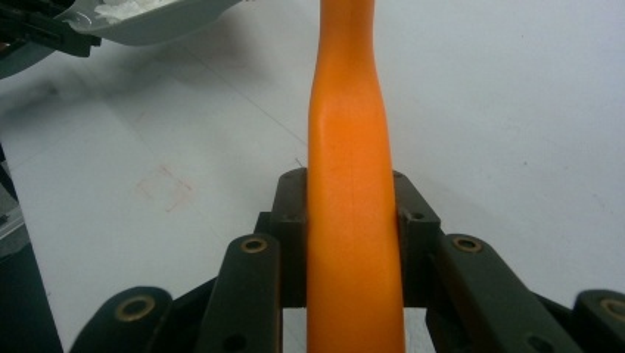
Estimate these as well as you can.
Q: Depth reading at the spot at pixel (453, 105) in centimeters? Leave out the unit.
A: 24.3
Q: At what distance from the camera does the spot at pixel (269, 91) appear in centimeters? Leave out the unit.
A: 28.7
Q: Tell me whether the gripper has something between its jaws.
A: Yes, there is something between the gripper's jaws.
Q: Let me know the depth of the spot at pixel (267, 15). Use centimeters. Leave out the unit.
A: 35.8
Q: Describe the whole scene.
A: A black gripper with brass-coloured pivots holds a smooth orange handle-like object over a pale surface. In the top left corner is part of a grey container with something white in it, next to a dark object. The surface has faint lines and a few reddish marks.
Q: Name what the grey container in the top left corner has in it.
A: Something white
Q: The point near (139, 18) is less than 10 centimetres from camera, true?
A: No.
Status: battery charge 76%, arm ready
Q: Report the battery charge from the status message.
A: The battery charge is 76%.
